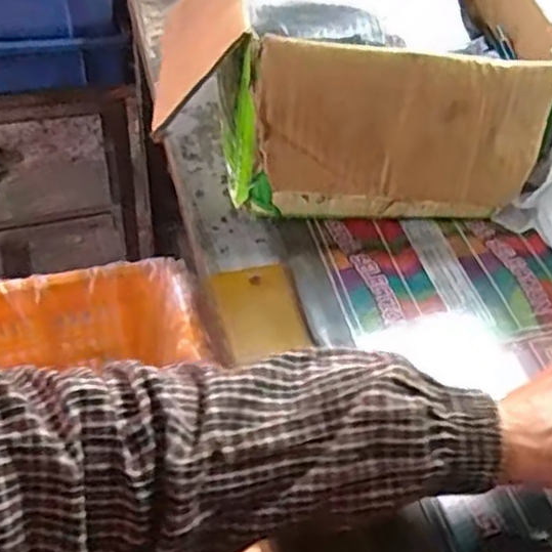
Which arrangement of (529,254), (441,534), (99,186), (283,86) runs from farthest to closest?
(99,186) → (529,254) → (283,86) → (441,534)

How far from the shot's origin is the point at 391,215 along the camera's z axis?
56.3 cm

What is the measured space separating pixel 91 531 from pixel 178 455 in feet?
0.171

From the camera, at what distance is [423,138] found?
0.486 meters

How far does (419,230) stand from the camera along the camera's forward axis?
0.566 metres

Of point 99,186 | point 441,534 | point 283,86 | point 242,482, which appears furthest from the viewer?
point 99,186

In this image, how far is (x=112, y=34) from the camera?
3.251 ft

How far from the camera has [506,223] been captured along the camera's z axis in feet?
1.889

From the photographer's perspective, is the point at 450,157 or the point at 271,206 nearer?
the point at 450,157

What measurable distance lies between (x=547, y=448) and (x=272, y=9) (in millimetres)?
428

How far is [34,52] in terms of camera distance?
0.981m

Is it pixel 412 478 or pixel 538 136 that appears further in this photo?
pixel 538 136

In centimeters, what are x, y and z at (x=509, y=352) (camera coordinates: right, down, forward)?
(15.9, 5.2, 47.9)

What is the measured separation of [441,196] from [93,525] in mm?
324

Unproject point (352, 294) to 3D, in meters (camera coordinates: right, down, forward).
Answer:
(0.055, 0.013, 0.508)

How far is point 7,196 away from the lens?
171.7 centimetres

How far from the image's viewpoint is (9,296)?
680 mm

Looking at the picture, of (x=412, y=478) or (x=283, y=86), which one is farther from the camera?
(x=283, y=86)

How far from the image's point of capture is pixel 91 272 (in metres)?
0.708

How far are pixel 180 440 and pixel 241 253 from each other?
245mm

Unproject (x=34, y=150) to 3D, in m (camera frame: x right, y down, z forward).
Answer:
(-0.617, -0.322, 1.831)

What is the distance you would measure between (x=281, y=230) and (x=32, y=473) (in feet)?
1.001

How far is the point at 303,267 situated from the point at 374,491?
0.224 meters
